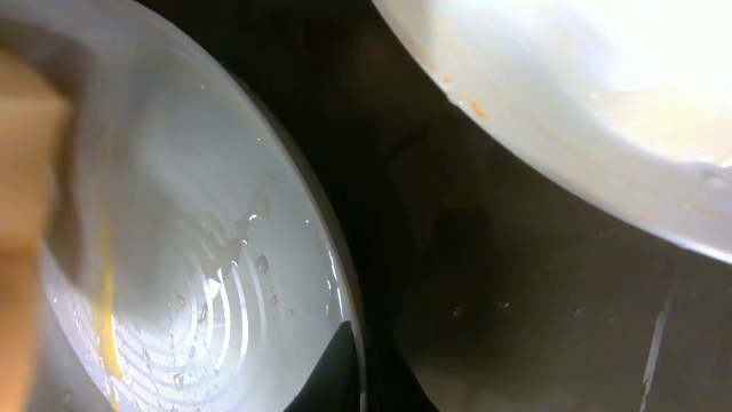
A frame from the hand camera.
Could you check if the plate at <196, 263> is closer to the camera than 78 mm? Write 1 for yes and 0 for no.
0
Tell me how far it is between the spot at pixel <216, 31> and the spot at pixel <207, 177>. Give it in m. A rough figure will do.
Somewhere around 0.04 m.
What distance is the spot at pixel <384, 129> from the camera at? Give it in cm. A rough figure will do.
Roughly 9 cm from the viewpoint.
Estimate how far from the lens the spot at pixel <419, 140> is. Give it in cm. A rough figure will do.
Around 9 cm.
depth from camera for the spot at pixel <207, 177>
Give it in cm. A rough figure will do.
Its depth is about 12 cm.
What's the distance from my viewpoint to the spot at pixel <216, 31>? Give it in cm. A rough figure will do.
11 cm, roughly.
